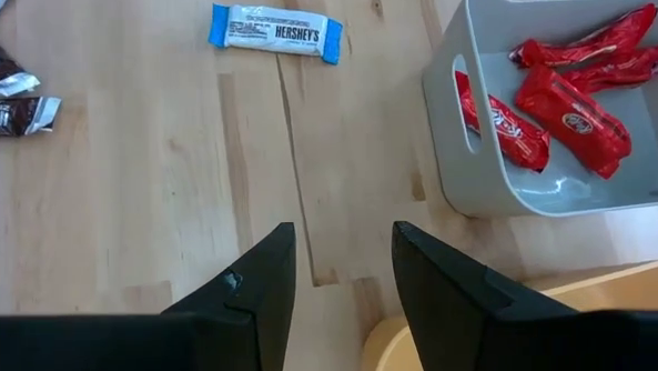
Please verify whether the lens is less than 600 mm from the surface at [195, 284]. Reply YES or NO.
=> YES
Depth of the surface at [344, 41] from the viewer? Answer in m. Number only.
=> 0.270
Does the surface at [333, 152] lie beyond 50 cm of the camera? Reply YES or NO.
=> NO
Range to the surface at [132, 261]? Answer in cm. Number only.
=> 22.2
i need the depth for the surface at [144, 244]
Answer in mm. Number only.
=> 224
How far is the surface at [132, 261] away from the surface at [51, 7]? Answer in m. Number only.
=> 0.190
